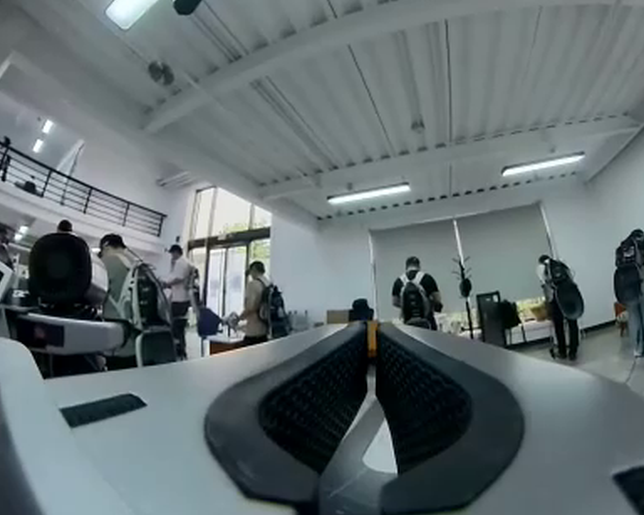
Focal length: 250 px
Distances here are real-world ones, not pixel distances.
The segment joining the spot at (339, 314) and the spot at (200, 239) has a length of 4.8 m.
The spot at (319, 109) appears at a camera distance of 2.1 m.
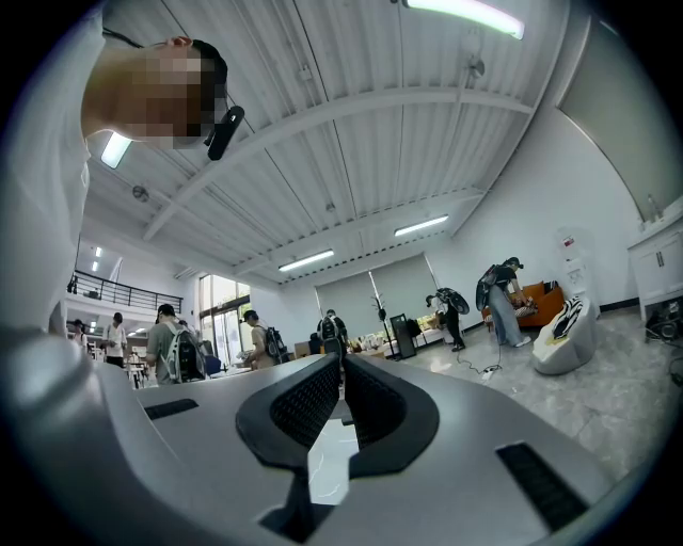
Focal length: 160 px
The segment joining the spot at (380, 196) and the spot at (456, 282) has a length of 3.4 m.
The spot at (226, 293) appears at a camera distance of 5.3 m.
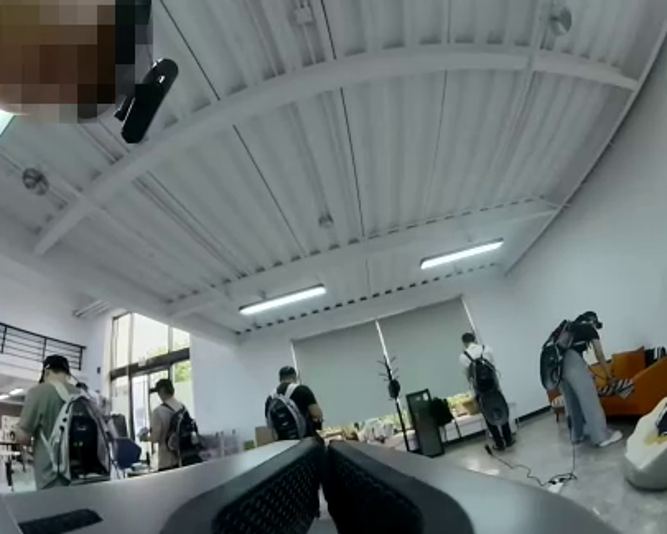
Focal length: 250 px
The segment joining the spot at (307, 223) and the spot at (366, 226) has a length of 0.7 m.
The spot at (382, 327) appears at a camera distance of 4.5 m.
